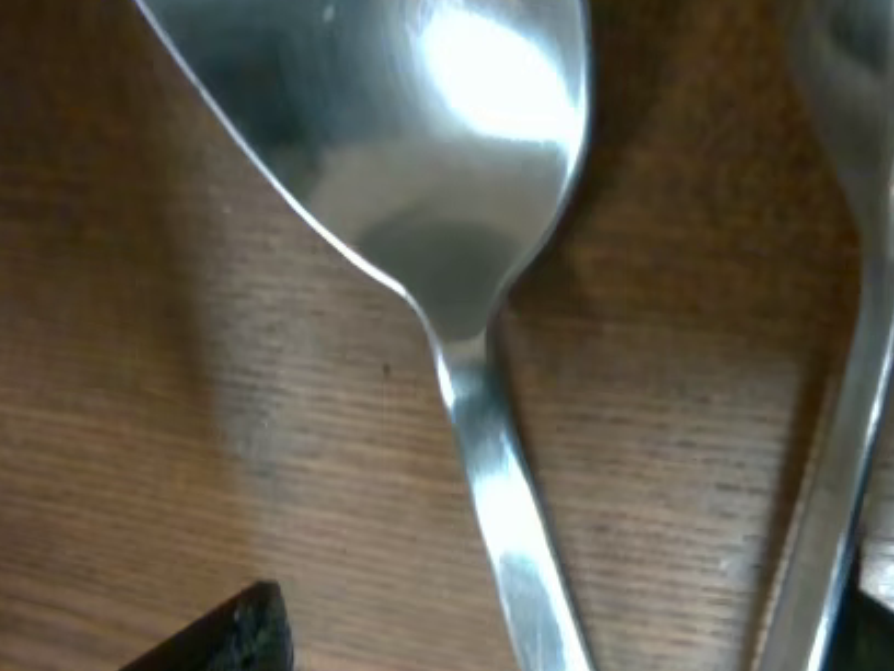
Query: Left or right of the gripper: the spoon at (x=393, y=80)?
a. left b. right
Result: a
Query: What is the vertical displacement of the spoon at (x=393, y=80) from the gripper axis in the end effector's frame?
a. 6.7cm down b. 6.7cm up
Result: b
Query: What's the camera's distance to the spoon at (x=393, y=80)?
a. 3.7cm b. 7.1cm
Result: b
